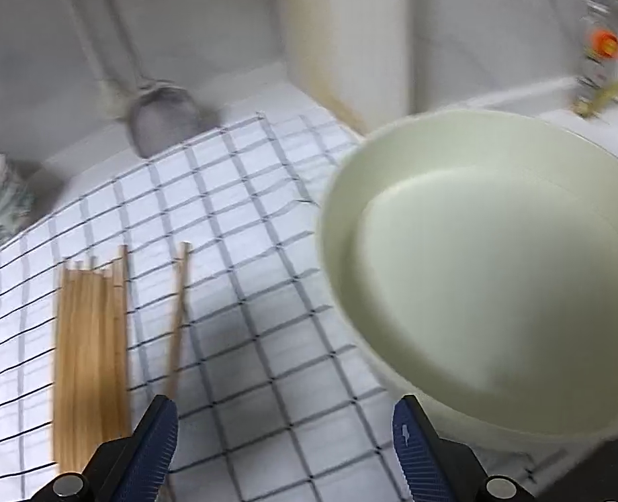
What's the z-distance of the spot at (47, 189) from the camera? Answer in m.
0.524 m
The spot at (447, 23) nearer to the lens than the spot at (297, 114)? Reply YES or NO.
YES
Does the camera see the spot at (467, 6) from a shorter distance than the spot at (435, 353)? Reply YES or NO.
NO
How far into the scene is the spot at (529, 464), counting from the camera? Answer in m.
0.214 m
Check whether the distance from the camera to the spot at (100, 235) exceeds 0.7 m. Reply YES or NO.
NO
